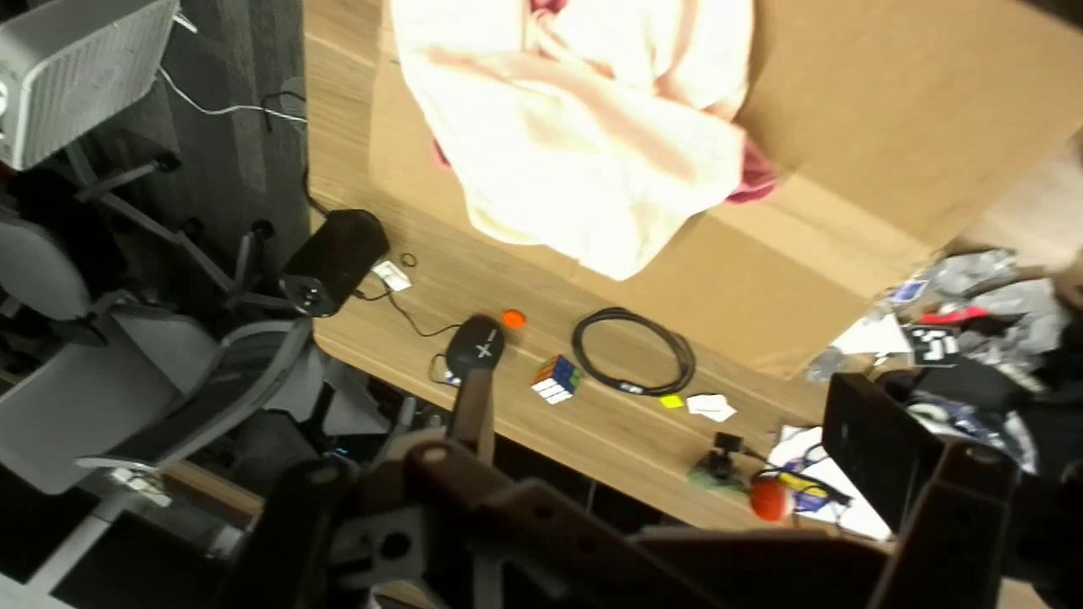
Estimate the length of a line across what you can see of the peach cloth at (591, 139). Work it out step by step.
Real size ≈ 22.0 cm
Opposite edges: (437, 139), (745, 139)
Size in the image = 745 - 437 = 308 px
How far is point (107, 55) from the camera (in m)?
1.68
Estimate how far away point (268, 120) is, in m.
2.01
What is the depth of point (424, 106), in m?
0.45
